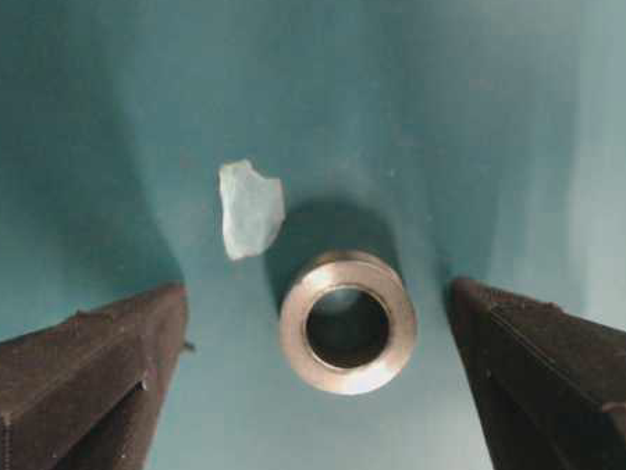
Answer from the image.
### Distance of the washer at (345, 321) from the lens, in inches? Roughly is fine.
roughly 6 in

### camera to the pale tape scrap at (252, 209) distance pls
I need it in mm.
roughly 145 mm

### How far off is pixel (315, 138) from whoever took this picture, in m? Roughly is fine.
roughly 0.14 m

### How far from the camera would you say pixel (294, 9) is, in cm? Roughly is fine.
roughly 14 cm

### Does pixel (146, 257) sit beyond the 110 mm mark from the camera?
yes

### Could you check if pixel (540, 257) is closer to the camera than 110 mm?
no

